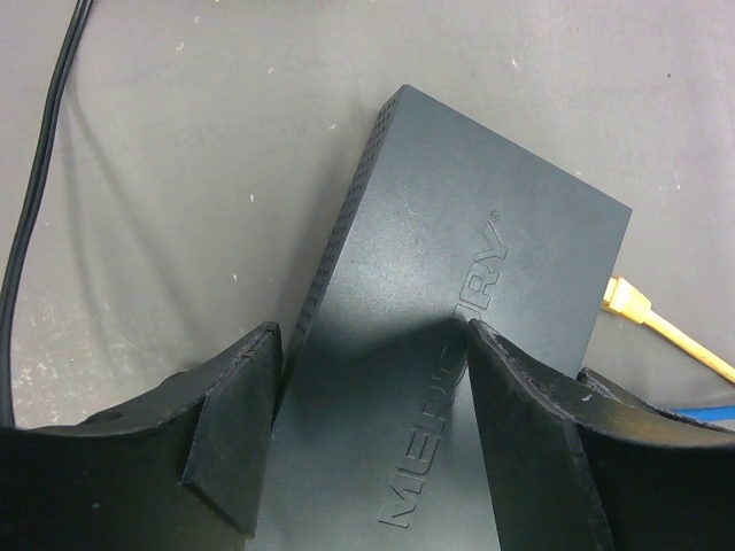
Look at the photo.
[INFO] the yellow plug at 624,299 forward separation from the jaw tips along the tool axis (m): 0.033
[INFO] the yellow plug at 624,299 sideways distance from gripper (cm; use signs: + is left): -10.4
